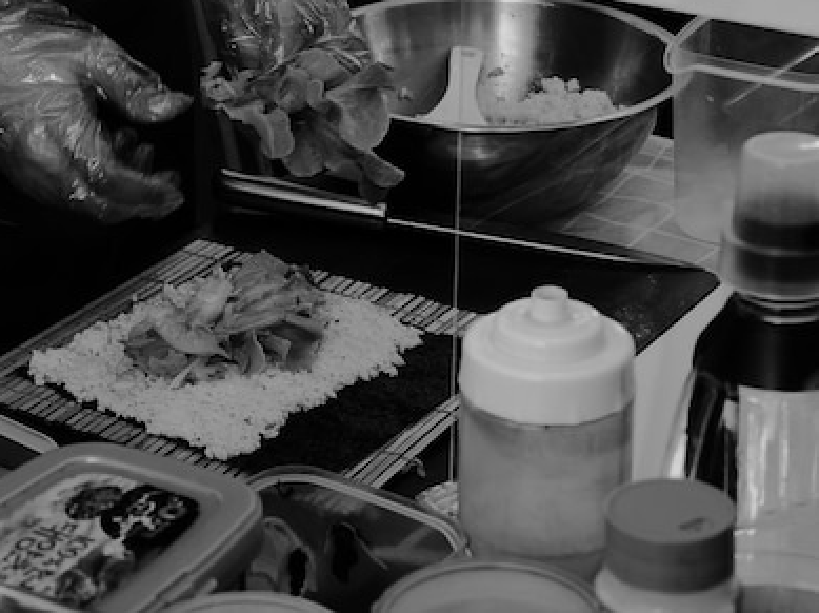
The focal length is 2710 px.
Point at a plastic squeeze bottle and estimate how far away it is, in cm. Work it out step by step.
Pixel: (544, 430)
Edge pixels: (535, 559), (552, 287)
Span in pixels = sqrt((552 - 535)^2 + (559 - 287)^2) = 273 px
Actual span: about 11.4 cm
Depth = focal length * actual span / span in pixels = 2710 * 11.4 / 273 = 113.2 cm
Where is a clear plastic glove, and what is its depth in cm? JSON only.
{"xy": [45, 91], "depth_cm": 162.8}
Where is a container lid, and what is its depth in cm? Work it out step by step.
Pixel: (548, 361)
Edge pixels: (462, 359), (630, 363)
Span in pixels = sqrt((630 - 462)^2 + (363 - 359)^2) = 168 px
Actual span: about 7.0 cm
Depth = focal length * actual span / span in pixels = 2710 * 7.0 / 168 = 112.9 cm
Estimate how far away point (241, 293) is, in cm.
168.0
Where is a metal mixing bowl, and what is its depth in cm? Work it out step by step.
Pixel: (512, 72)
Edge pixels: (394, 102), (668, 97)
Span in pixels = sqrt((668 - 394)^2 + (102 - 97)^2) = 274 px
Actual span: about 17.5 cm
Depth = focal length * actual span / span in pixels = 2710 * 17.5 / 274 = 173.1 cm
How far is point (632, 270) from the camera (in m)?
1.565
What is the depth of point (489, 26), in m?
1.823
